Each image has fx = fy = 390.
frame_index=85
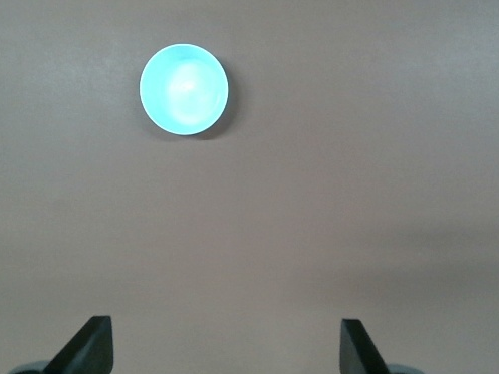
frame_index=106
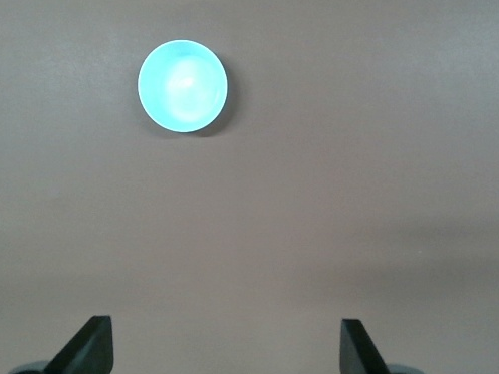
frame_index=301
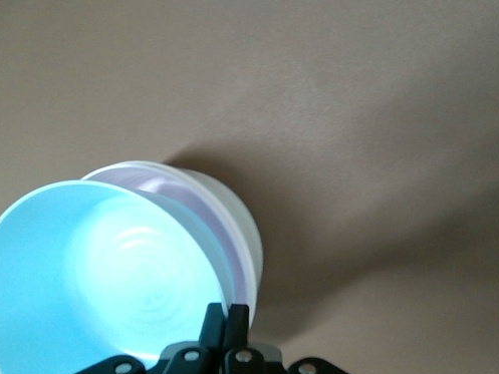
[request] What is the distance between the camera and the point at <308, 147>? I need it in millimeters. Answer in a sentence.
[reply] From the lens, the point at <308, 147> is about 206 mm away.
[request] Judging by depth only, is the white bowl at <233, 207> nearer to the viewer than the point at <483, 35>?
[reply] No.
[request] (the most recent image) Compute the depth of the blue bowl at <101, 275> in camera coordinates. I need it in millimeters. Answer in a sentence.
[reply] The camera depth at the blue bowl at <101, 275> is 214 mm.
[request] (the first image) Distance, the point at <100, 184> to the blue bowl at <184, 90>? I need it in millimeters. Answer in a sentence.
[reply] The estimated distance from the blue bowl at <184, 90> to the point at <100, 184> is 189 mm.
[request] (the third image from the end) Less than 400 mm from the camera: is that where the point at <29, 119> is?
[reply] No.
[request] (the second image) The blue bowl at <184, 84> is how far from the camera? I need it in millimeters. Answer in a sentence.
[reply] The blue bowl at <184, 84> appears at a camera distance of 548 mm.
